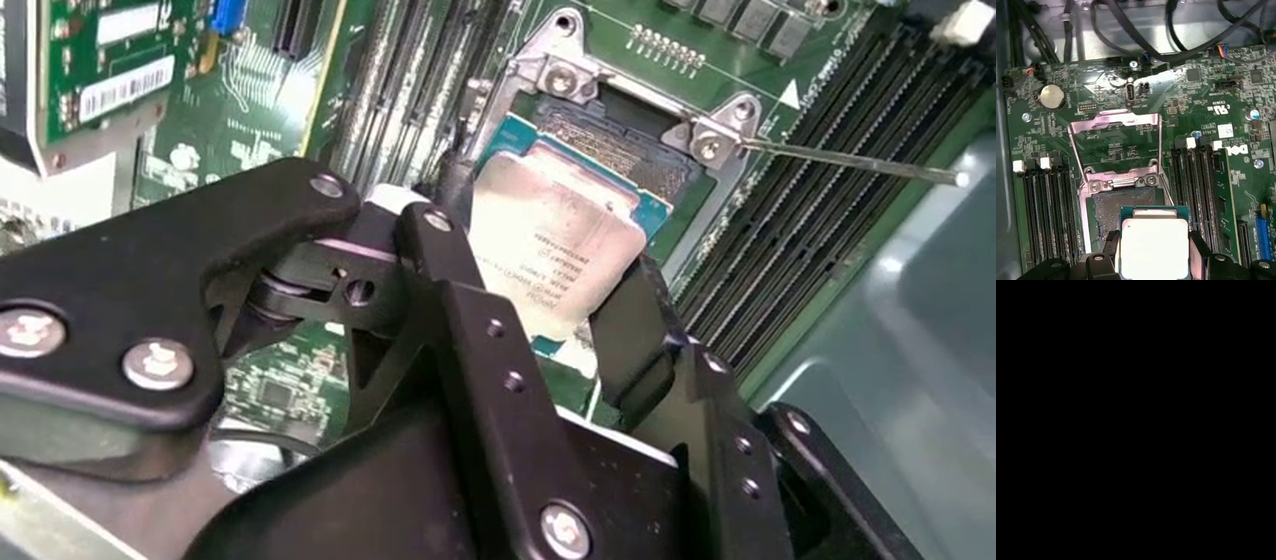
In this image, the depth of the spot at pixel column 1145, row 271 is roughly 14.4 centimeters.
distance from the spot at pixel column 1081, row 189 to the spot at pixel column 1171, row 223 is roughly 8.4 centimeters
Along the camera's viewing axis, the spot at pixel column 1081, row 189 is 19.3 centimeters out.
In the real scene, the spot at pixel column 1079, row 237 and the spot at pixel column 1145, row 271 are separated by 7.1 centimeters, point to point.
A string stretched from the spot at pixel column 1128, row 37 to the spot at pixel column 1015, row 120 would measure 12.6 centimeters.
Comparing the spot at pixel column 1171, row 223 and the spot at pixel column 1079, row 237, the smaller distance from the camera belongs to the spot at pixel column 1171, row 223.
